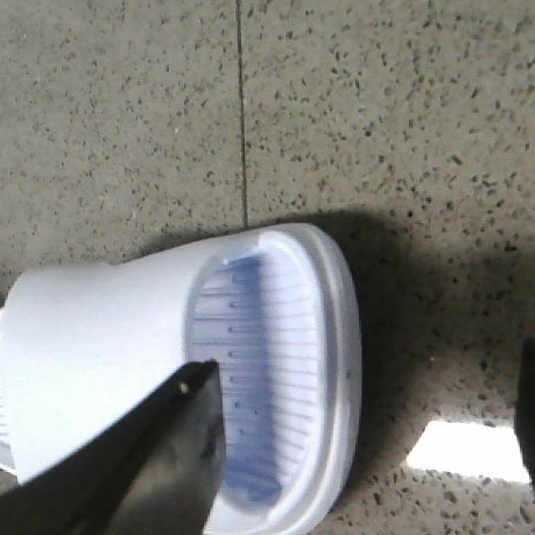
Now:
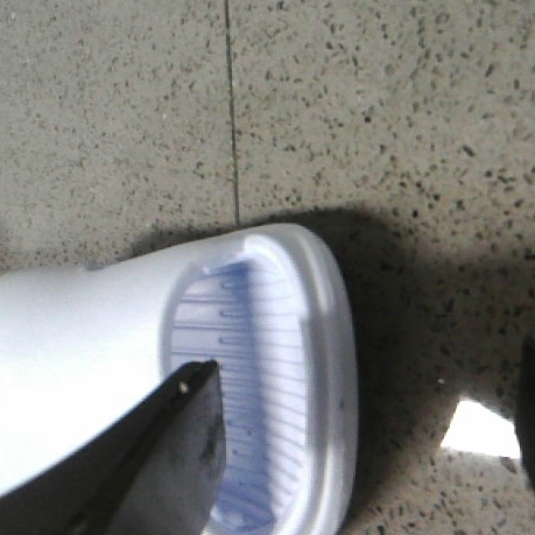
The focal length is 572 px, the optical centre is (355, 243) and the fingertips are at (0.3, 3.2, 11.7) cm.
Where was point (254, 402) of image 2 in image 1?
[262, 384]
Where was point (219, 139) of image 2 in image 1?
[230, 151]
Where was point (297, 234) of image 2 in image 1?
[309, 231]
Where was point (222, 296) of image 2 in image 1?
[233, 289]
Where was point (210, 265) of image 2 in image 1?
[229, 257]
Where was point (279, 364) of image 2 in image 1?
[287, 347]
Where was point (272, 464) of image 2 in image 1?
[278, 438]
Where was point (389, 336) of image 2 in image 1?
[386, 321]
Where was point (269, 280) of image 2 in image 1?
[280, 272]
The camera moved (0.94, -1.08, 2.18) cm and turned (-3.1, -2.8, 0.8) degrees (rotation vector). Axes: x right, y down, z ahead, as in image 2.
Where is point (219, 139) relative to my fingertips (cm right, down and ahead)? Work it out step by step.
Same point in image 1: (230, 151)
Lens distortion: small
Without the rotation = (230, 151) rotated by (3.1, 2.8, -0.8) degrees = (256, 122)
Parallax in x = 256 - 219 = 37 px
Pixels from centre = 256 - 355 = -99 px
Depth = (focal length × move right - pixels from centre × move ahead) / parallax = (572 × 0.94 - (-99) × 2.18) / 37 = (537.68 - (-215.82)) / 37 = 753.5 / 37 = 20.4 cm
Right of the camera = (x - centre x) × depth / focal length = (219 - 355) × 20.4 / 572 = -4.9 cm
Down from the camera = (y - centre y) × depth / focal length = (139 - 243) × 20.4 / 572 = -3.7 cm
From the fingertips = (right, down, depth) - fingertips = (-4.9, -3.7, 20.4) - (0.3, 3.2, 11.7) = (-5.2, -6.9, 8.7) cm
If I closed now, would that point be between the fingertips? no
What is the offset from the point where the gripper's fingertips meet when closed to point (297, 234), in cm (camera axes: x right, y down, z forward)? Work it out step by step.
Same point in image 1: (309, 231)
Lens distortion: small
Without the rotation = (309, 231) rotated by (3.1, 2.8, -0.8) degrees = (337, 200)
Parallax in x = 337 - 297 = 40 px
Pixels from centre = 337 - 355 = -18 px
Depth = (focal length × move right - pixels from centre × move ahead) / parallax = (572 × 0.94 - (-18) × 2.18) / 40 = (537.68 - (-39.24)) / 40 = 576.92 / 40 = 14.4 cm
Right of the camera = (x - centre x) × depth / focal length = (297 - 355) × 14.4 / 572 = -1.5 cm
Down from the camera = (y - centre y) × depth / focal length = (234 - 243) × 14.4 / 572 = -0.2 cm
From the fingertips = (right, down, depth) - fingertips = (-1.5, -0.2, 14.4) - (0.3, 3.2, 11.7) = (-1.8, -3.4, 2.7) cm
If I closed now, would that point be between the fingertips? no
